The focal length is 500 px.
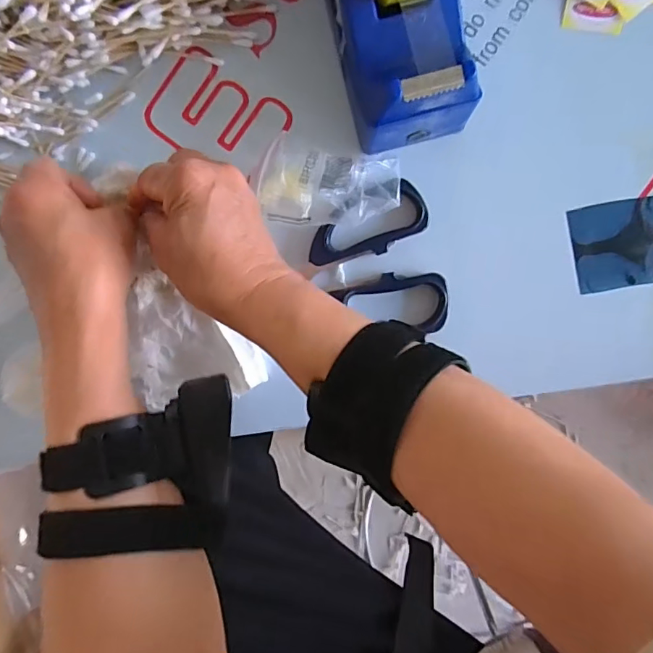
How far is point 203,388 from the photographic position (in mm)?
289

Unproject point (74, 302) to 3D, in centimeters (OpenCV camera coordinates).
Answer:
(-13.2, -1.4, 26.0)

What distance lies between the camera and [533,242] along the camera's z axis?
34.9cm

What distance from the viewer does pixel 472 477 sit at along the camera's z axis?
8.03 inches

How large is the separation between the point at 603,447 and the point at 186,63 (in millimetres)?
798

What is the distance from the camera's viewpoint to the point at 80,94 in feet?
1.086

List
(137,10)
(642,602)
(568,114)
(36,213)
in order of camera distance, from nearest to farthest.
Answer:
(642,602)
(36,213)
(137,10)
(568,114)

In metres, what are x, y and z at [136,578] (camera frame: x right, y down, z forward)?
(-0.088, 0.114, 0.243)

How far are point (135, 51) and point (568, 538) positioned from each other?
375 mm

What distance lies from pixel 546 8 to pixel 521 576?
1.120ft

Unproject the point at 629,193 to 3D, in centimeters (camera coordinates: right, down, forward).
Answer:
(20.9, -9.4, 33.5)

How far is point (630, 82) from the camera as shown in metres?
0.322

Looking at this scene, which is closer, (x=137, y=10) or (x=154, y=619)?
(x=154, y=619)

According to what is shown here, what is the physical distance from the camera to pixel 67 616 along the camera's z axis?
238 mm

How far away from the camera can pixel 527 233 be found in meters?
0.348

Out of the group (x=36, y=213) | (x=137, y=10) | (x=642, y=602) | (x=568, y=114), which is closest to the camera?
(x=642, y=602)

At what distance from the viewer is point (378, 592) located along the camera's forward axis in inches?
15.66

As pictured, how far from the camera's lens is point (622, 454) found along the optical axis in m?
0.793

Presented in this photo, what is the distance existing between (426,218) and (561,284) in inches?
4.28

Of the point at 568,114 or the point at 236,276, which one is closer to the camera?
the point at 236,276

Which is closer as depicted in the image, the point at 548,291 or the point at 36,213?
the point at 36,213

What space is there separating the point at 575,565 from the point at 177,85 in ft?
1.167

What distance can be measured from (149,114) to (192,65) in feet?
0.151
